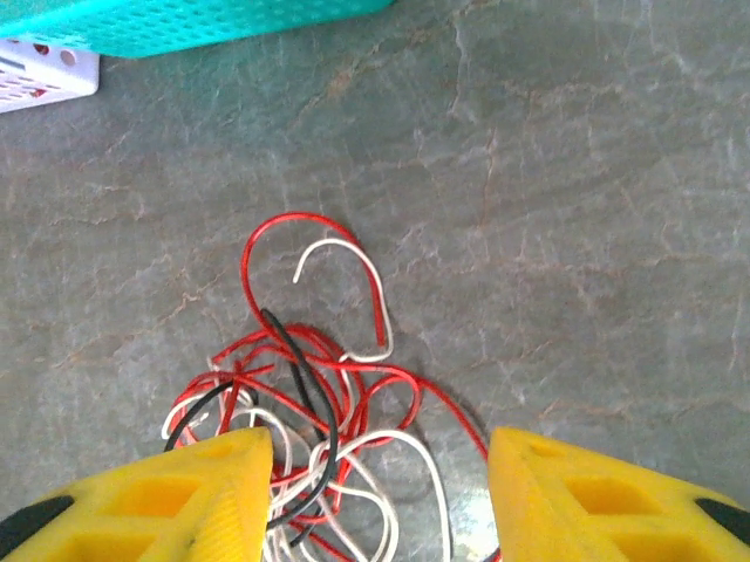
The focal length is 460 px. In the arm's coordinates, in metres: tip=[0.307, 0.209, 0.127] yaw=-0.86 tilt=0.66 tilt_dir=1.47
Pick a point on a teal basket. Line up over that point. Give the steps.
Teal basket: at (118, 28)
Going straight down, the gripper lands at: (505, 364)
Offset right in the image ≈ -0.168 m
Offset up in the image ≈ 0.156 m
Image right, in the arm's axes = (cos(yaw), sin(yaw)) = (cos(-0.86), sin(-0.86)) = (0.652, -0.758)
Image up, in the arm's axes = (-sin(yaw), cos(yaw)) = (0.758, 0.652)
Move = offset right × image right + offset up × image up = -0.168 × (0.652, -0.758) + 0.156 × (0.758, 0.652) = (0.009, 0.229) m
New position = tip + move = (0.307, 0.209) + (0.009, 0.229) = (0.316, 0.438) m
Distance to move = √(0.009² + 0.229²) = 0.229 m
Lined up before the move (within 0.02 m)? 0.229 ≥ 0.02, so no
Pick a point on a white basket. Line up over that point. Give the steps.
White basket: at (40, 75)
Going straight down, the gripper lands at: (505, 364)
Offset right in the image ≈ -0.264 m
Offset up in the image ≈ 0.160 m
Image right, in the arm's axes = (cos(yaw), sin(yaw)) = (cos(-0.86), sin(-0.86)) = (0.652, -0.758)
Image up, in the arm's axes = (-sin(yaw), cos(yaw)) = (0.758, 0.652)
Move = offset right × image right + offset up × image up = -0.264 × (0.652, -0.758) + 0.160 × (0.758, 0.652) = (-0.051, 0.304) m
New position = tip + move = (0.307, 0.209) + (-0.051, 0.304) = (0.256, 0.513) m
Distance to move = √((-0.051)² + 0.304²) = 0.308 m
Lined up before the move (within 0.02 m)? 0.308 ≥ 0.02, so no
